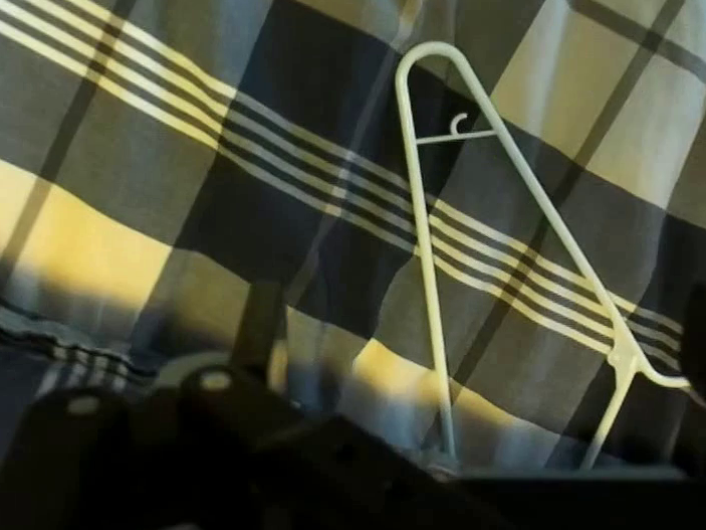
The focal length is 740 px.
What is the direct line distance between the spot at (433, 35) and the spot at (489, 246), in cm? Roughly 13.1 centimeters in a straight line.
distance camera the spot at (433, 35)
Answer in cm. Approximately 40.7 centimeters.
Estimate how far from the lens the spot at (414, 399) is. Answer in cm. 47.3 centimeters from the camera.
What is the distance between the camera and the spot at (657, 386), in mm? Close to 487 millimeters.
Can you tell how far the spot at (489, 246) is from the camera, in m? Close to 0.452 meters.
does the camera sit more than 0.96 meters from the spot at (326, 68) no
